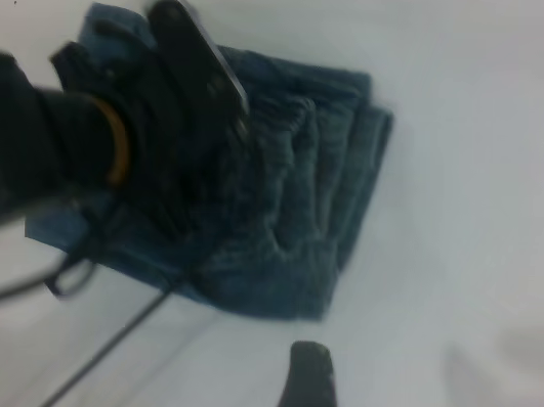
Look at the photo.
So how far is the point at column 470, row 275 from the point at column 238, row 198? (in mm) 175
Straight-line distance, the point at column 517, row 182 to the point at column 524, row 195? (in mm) 11
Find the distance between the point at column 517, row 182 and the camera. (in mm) 459
